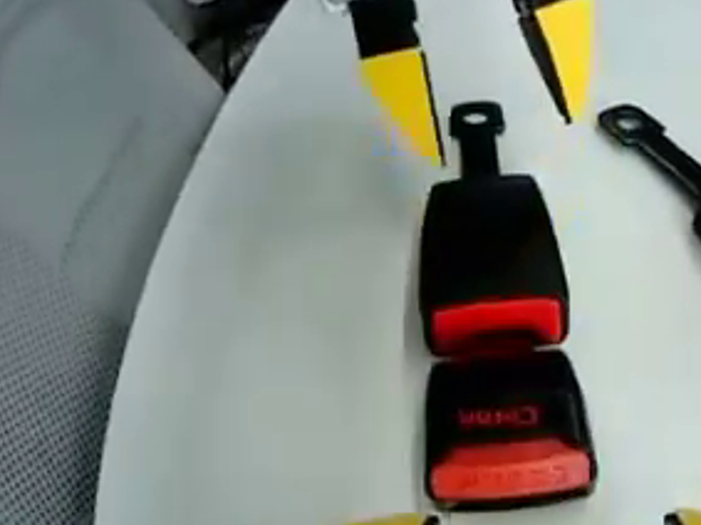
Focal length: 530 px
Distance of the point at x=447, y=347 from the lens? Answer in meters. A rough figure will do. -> roughly 0.17 meters
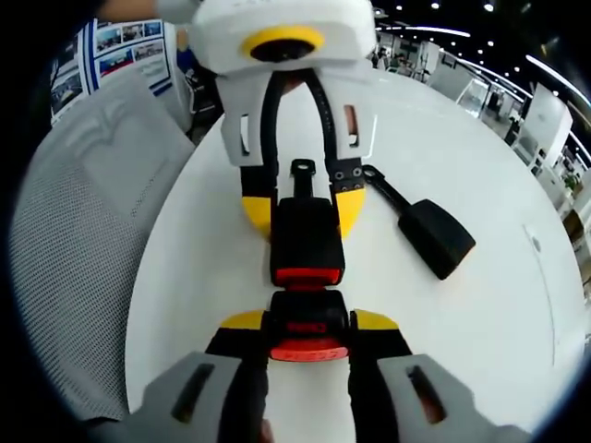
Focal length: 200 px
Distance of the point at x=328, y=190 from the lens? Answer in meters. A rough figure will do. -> roughly 0.21 meters
